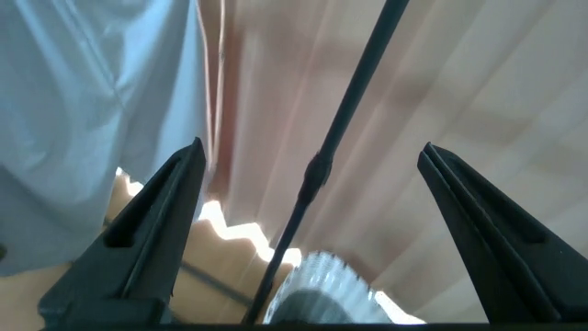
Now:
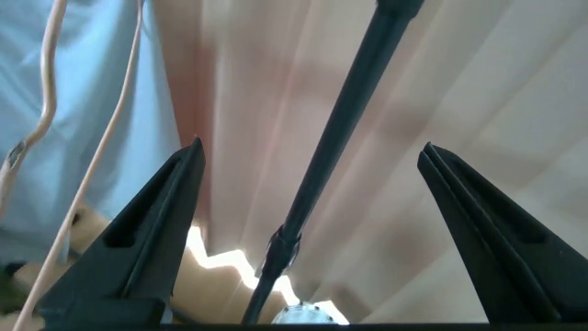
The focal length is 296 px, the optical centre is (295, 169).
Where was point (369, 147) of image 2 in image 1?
[379, 115]
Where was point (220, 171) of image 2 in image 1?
[244, 144]
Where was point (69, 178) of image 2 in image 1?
[121, 140]
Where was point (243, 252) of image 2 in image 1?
[259, 225]
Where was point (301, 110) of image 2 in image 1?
[321, 83]
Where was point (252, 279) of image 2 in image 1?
[266, 251]
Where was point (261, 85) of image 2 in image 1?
[286, 61]
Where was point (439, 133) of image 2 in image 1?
[439, 100]
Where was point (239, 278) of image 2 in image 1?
[254, 250]
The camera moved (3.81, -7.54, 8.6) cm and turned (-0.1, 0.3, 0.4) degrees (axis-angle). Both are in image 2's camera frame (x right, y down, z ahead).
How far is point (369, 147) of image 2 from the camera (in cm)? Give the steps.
Match in image 1: (379, 115)
Lens distortion: small
Without the rotation = (379, 115) rotated by (0.1, -0.3, -0.4) degrees = (377, 114)
Parallax in y = 114 - 147 = -33 px
Pixels from centre = 114 - 169 = -55 px
Depth = (focal length * move down - pixels from centre * move ahead) / parallax = (296 * (-7.54) - (-55) * 8.6) / (-33) = (-2231.84 - (-473)) / (-33) = -1758.84 / (-33) = 53.3 cm
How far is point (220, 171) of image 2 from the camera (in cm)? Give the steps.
Match in image 1: (244, 144)
Lens distortion: small
Without the rotation = (244, 144) rotated by (0.1, -0.3, -0.4) degrees = (242, 144)
Parallax in y = 144 - 171 = -27 px
Pixels from centre = 144 - 169 = -25 px
Depth = (focal length * move down - pixels from centre * move ahead) / parallax = (296 * (-7.54) - (-25) * 8.6) / (-27) = (-2231.84 - (-215)) / (-27) = -2016.84 / (-27) = 74.7 cm
